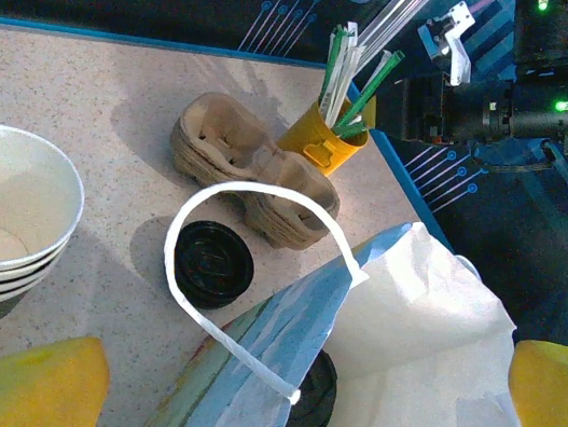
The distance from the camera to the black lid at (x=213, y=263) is 448 mm.
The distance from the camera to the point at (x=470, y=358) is 279 mm.
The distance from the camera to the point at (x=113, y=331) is 383 mm.
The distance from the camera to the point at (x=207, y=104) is 486 mm.
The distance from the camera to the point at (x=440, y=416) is 273 mm.
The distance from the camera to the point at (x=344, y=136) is 596 mm.
